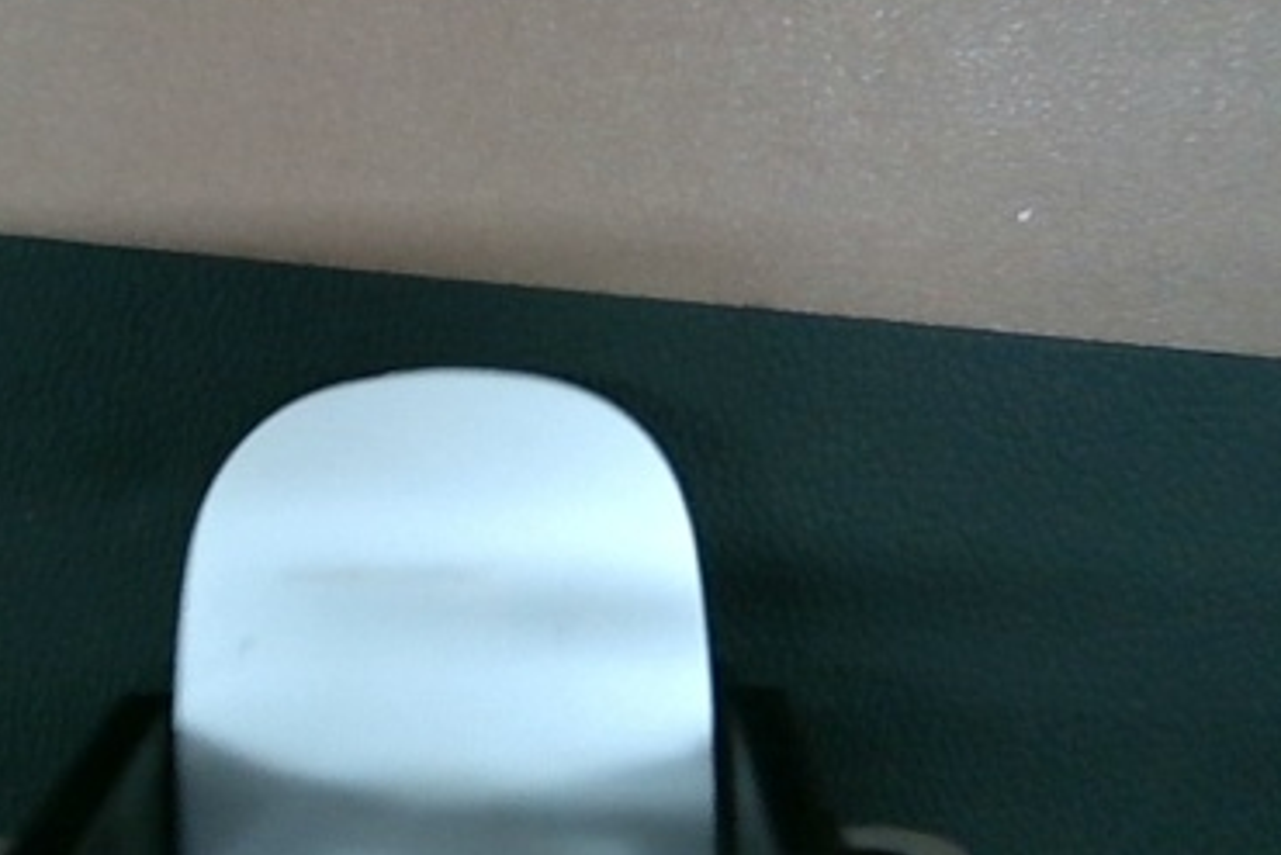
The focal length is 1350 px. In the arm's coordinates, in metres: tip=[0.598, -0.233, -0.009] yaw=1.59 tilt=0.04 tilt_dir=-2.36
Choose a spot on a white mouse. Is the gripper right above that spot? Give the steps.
White mouse: at (448, 569)
Going straight down, the gripper lands at: (456, 747)
Offset right in the image ≈ 0.002 m
Offset up in the image ≈ 0.028 m
Image right, in the arm's axes = (cos(yaw), sin(yaw)) = (cos(1.59), sin(1.59)) = (-0.019, 1.000)
Image up, in the arm's axes = (-sin(yaw), cos(yaw)) = (-1.000, -0.019)
Move = offset right × image right + offset up × image up = 0.002 × (-0.019, 1.000) + 0.028 × (-1.000, -0.019) = (-0.028, 0.001) m
Target = tip + move = (0.598, -0.233) + (-0.028, 0.001) = (0.570, -0.232) m
Length of the move = √((-0.028)² + 0.001²) = 0.028 m
Lined up (within 0.02 m)? 0.028 ≥ 0.02, so no
